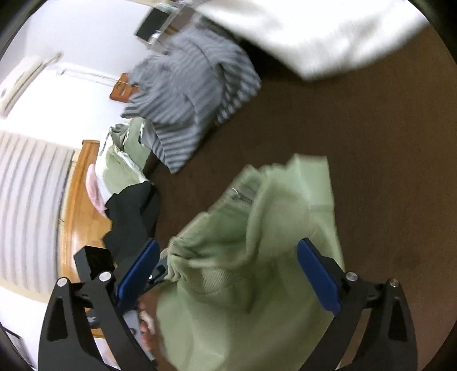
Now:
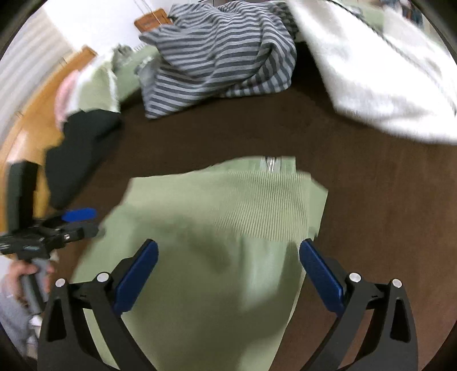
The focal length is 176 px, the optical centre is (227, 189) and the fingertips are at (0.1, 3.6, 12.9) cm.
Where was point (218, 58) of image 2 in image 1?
[191, 98]
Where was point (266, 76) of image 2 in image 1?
[236, 87]
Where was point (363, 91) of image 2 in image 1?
[313, 45]
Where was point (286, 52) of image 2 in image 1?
[236, 58]
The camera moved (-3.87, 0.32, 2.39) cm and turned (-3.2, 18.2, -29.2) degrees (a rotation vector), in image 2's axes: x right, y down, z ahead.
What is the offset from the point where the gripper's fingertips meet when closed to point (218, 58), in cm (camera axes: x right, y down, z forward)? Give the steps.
Match in image 1: (191, 98)
Lens distortion: too large to triangulate
Depth ≈ 22.4 cm
Right of the camera ≈ -1.4 cm
Down from the camera ≈ -21.1 cm
From the fingertips = (right, down, depth) − fingertips = (-1.4, -21.1, 22.4) − (0.1, 3.6, 12.9) = (-1.5, -24.7, 9.5) cm
If I closed now, would that point be between the fingertips? no
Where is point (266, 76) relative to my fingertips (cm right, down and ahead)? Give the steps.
Match in image 1: (236, 87)
Lens distortion: noticeable, but triangulation still works here
Without the rotation = (236, 87) rotated by (3.2, -18.2, 29.2) degrees = (234, 79)
Parallax in x = 234 − 266 = -32 px
Pixels from centre = 234 − 227 = 7 px
Depth = (focal length × move right − pixels from centre × move ahead) / parallax = (176 × (-3.87) − 7 × 2.39) / (-32) = (-681.12 − 16.73) / (-32) = -697.85 / (-32) = 21.8 cm
Right of the camera ≈ 6.0 cm
Down from the camera ≈ -16.9 cm
From the fingertips = (right, down, depth) − fingertips = (6.0, -16.9, 21.8) − (0.1, 3.6, 12.9) = (5.9, -20.5, 8.9) cm
If I closed now, would that point be between the fingertips? no
